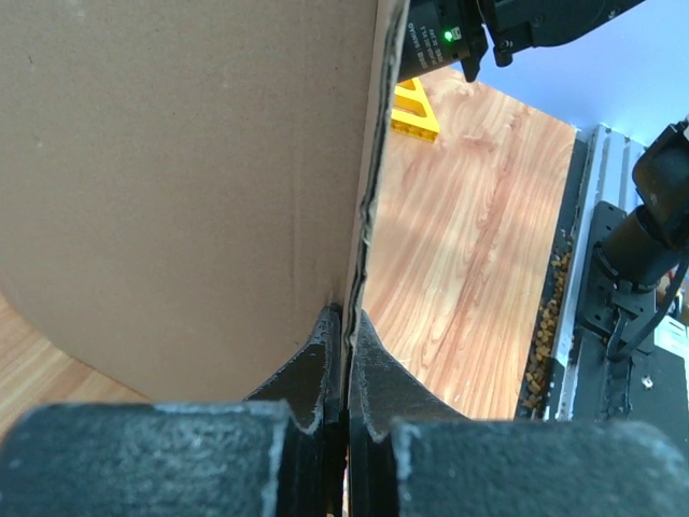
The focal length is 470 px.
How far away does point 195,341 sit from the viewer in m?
0.199

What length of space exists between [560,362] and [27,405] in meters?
0.377

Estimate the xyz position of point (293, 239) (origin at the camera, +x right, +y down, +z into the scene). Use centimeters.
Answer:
(-1.4, -0.5, 13.0)

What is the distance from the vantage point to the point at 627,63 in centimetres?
62.2

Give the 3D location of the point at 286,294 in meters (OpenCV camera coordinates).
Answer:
(-0.018, 0.011, 0.147)

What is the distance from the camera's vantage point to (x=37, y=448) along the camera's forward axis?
32mm

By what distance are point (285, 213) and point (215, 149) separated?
0.024 meters

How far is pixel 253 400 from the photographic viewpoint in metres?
0.079

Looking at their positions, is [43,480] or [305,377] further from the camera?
[305,377]

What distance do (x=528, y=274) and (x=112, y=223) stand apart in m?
0.373

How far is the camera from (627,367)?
15.26 inches

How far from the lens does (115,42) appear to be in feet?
0.364

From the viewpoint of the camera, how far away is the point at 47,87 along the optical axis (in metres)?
0.131

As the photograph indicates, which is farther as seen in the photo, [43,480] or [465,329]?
[465,329]

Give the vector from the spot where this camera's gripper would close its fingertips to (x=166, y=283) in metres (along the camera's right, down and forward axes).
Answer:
(-0.068, -0.009, 0.027)

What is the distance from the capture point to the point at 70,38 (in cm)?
11.6

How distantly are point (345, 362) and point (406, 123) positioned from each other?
0.462 metres

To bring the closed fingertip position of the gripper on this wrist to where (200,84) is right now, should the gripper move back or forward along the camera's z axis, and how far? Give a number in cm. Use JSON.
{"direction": "back", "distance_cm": 4.0}

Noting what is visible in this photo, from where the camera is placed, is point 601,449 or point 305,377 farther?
point 305,377

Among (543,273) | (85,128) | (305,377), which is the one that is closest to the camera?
(305,377)

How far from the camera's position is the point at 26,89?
0.135 m

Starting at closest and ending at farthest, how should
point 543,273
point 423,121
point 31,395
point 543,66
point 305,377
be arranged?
point 305,377 < point 31,395 < point 543,273 < point 423,121 < point 543,66

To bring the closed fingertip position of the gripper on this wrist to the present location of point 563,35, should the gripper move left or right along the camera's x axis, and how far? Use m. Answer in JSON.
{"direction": "right", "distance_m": 0.115}

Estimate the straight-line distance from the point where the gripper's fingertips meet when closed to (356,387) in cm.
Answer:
6.5

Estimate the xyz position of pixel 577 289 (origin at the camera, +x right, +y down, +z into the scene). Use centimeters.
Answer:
(22.2, 2.9, 43.9)

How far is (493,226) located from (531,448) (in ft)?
1.502
